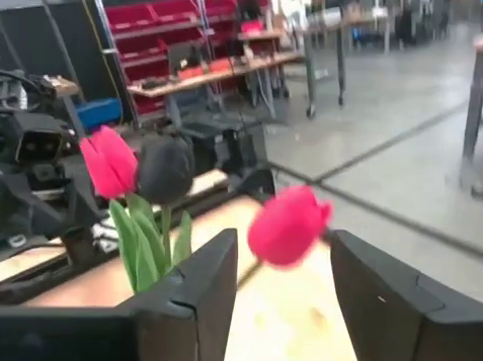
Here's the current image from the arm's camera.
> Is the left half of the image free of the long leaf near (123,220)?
No
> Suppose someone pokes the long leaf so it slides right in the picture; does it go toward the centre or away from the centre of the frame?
Toward the centre
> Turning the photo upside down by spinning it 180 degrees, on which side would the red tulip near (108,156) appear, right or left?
Right
